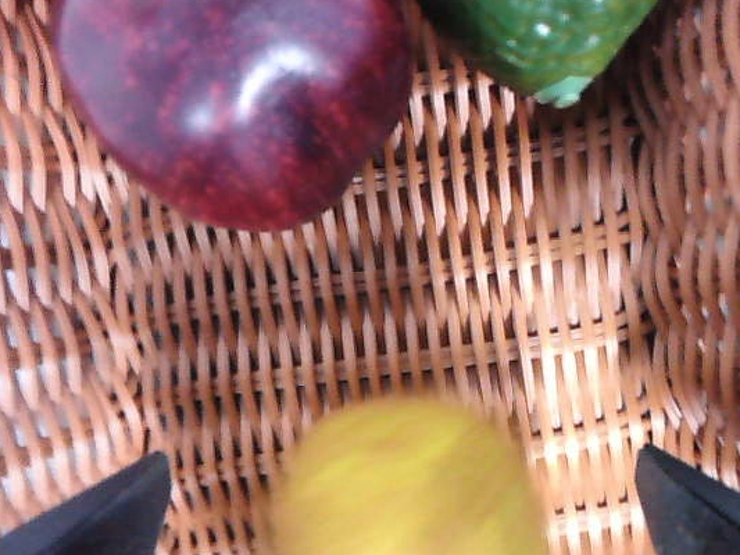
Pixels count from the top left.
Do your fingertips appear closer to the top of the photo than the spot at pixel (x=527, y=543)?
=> yes
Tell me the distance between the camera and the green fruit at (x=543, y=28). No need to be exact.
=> approximately 4 inches
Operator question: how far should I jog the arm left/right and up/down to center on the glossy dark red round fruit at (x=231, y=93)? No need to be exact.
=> left: 1 inch, then up: 3 inches
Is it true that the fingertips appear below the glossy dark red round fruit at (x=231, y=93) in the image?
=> yes
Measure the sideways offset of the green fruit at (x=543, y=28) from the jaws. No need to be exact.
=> right: 1 inch
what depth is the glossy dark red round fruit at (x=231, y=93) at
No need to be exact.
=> approximately 4 inches
